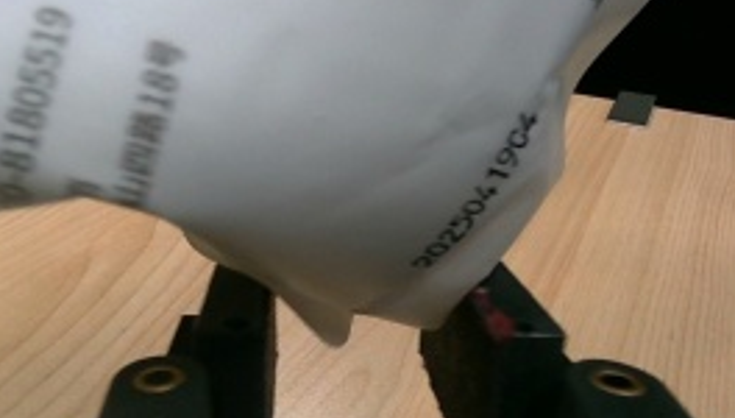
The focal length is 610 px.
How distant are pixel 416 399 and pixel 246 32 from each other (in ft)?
0.491

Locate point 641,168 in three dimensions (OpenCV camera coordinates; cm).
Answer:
(13.2, -1.9, 31.5)

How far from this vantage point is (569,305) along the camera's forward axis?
0.223 m

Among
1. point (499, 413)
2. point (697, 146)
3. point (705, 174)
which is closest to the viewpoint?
point (499, 413)

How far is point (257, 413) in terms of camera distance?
0.242 feet

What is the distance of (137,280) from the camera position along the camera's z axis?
22.4cm

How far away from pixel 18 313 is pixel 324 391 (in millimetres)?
117

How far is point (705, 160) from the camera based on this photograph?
12.79 inches

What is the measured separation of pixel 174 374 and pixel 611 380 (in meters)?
0.051

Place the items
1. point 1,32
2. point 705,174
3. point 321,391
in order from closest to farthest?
point 1,32 → point 321,391 → point 705,174

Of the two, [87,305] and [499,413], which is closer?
[499,413]

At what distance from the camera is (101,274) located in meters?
0.227

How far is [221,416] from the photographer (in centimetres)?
7.2

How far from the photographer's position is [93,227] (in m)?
0.255

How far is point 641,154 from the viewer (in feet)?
1.080

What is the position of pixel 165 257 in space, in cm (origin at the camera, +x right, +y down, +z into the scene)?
(-8.3, 2.0, 23.8)

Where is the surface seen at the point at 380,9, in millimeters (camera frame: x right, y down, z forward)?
(1, -18, 58)

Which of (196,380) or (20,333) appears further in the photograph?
(20,333)

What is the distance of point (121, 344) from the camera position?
0.194 m

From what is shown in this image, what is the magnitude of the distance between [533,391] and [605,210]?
22.4 centimetres

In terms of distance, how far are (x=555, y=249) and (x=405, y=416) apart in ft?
0.360

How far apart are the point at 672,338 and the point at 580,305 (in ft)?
0.097
